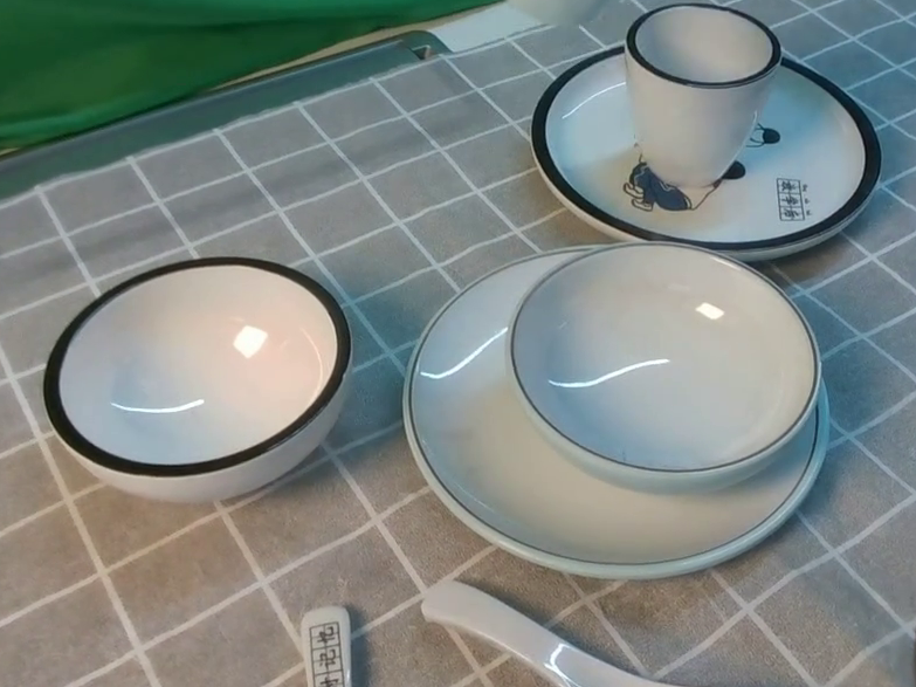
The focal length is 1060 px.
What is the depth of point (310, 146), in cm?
58.6
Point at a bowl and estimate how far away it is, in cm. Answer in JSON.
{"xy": [194, 387], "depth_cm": 44.0}
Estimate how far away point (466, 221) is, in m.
0.554
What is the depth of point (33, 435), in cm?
44.9
